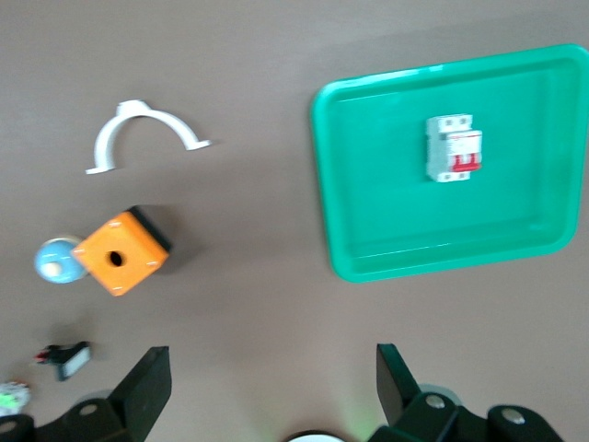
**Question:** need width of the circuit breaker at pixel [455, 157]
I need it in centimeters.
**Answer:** 6.3 cm.

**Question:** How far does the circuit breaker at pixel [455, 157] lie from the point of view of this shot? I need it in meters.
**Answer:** 0.399 m.

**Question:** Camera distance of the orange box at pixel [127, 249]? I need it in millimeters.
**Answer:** 422 mm.

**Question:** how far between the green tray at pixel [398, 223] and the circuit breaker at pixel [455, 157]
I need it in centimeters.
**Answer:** 12.3 cm.

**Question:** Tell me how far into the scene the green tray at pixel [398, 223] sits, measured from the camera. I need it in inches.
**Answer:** 19.2 in.

